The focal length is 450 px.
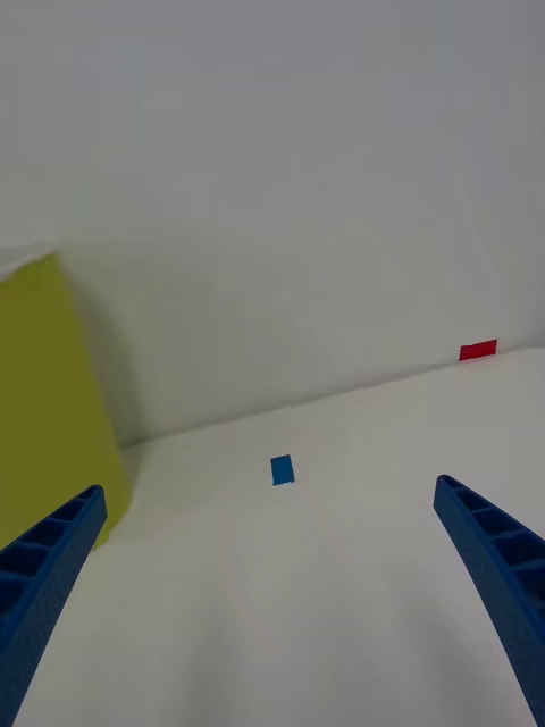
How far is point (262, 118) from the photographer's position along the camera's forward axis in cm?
38.3

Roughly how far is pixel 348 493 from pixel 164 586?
15.6cm

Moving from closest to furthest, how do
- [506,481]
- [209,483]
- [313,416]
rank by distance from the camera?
[506,481], [209,483], [313,416]

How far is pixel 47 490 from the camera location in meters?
0.32

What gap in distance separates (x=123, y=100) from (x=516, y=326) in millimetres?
460

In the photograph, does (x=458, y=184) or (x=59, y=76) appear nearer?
(x=59, y=76)

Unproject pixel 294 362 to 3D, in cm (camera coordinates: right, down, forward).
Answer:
(2.9, -0.4, 48.8)

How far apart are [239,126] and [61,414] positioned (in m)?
0.28

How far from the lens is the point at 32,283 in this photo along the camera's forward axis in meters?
0.29

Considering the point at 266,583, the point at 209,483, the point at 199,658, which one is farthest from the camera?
the point at 209,483

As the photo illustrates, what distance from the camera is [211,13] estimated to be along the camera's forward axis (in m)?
0.35

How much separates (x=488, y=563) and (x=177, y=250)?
377 millimetres

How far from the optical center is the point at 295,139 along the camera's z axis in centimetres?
39.4

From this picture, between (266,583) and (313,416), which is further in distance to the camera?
(313,416)

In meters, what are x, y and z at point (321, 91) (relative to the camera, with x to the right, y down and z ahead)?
(0.046, -0.237, 0.380)

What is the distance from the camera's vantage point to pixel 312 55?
0.37m

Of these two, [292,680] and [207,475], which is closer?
[292,680]

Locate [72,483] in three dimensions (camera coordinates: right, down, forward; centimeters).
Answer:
(-14.8, 8.8, 33.6)

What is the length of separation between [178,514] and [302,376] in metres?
0.20

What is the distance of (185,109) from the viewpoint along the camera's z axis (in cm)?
37.3

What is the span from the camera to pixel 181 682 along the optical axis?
0.832 feet

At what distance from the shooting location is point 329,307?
18.35 inches

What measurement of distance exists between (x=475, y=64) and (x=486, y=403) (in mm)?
304
